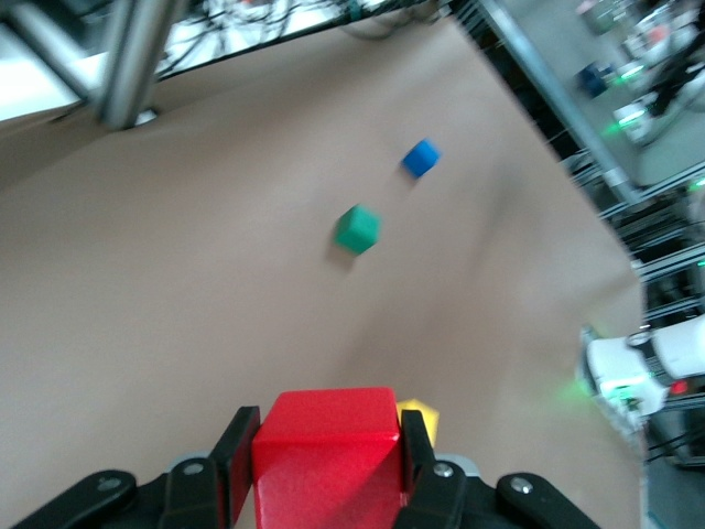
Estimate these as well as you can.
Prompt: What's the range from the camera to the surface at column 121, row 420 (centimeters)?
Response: approx. 40.2 cm

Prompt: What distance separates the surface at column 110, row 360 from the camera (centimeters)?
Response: approx. 41.6 cm

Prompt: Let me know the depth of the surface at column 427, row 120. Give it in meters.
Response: approx. 1.016 m

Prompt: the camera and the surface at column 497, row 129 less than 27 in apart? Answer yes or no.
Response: no

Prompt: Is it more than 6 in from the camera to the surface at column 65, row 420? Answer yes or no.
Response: yes

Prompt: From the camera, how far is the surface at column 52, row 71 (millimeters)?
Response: approx. 477 mm

